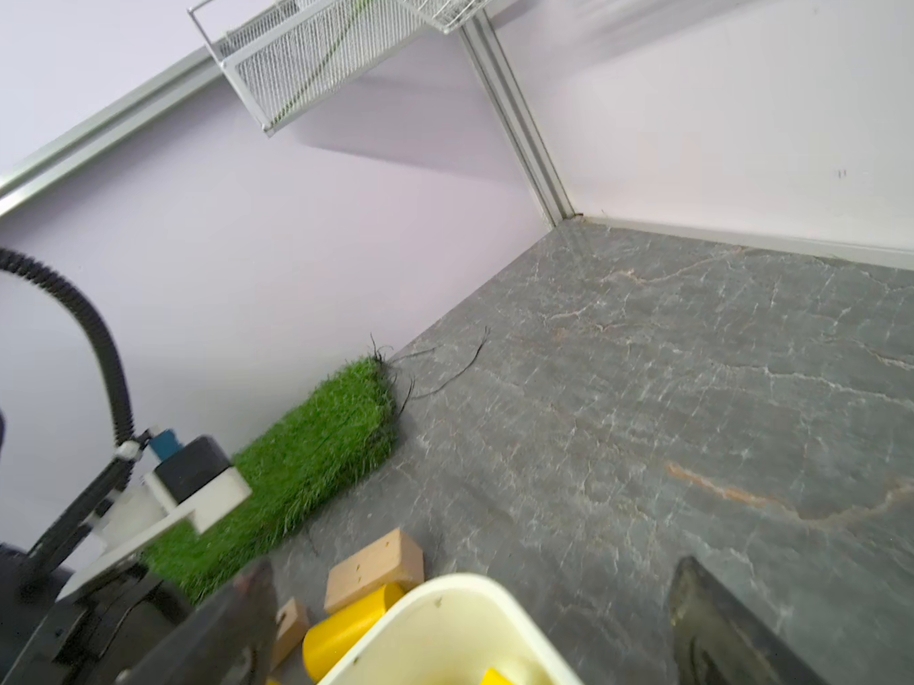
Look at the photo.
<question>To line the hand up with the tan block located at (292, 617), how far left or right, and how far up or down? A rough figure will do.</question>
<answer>Left: 5 inches; down: 9 inches</answer>
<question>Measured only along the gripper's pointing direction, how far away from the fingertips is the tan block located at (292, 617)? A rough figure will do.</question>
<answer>6 inches</answer>
